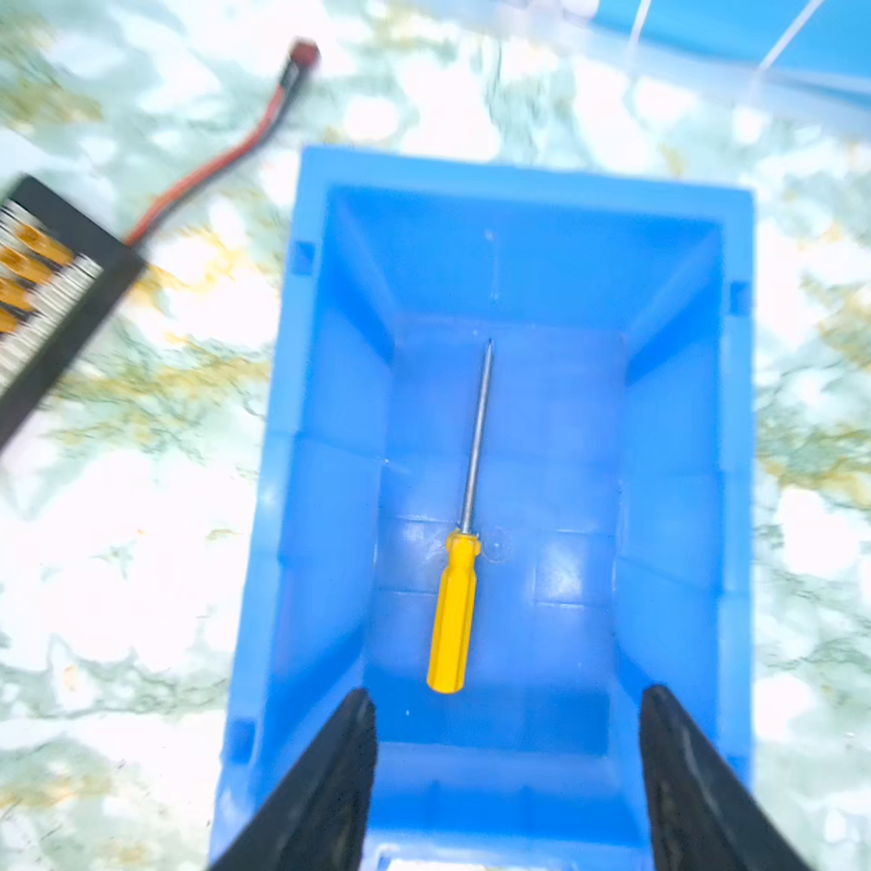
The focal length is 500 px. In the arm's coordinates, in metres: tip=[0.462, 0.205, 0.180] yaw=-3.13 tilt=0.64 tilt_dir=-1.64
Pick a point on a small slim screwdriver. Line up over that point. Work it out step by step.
Small slim screwdriver: pixel (459, 583)
Spot straight below the gripper: (459, 609)
Error right in the picture ≈ -0.001 m
Error up in the picture ≈ 0.011 m
Picture right, in the arm's axes = (cos(yaw), sin(yaw)) = (cos(-3.13), sin(-3.13)) = (-1.000, -0.012)
Picture up, in the arm's axes = (-sin(yaw), cos(yaw)) = (0.012, -1.000)
Move = error right · picture right + error up · picture up = -0.001 · (-1.000, -0.012) + 0.011 · (0.012, -1.000) = (0.001, -0.011) m
New position = tip + move = (0.462, 0.205) + (0.001, -0.011) = (0.463, 0.194) m
Distance to move = √(0.001² + (-0.011)²) = 0.011 m
Already lined up (within 0.02 m)? 0.011 < 0.02, so yes
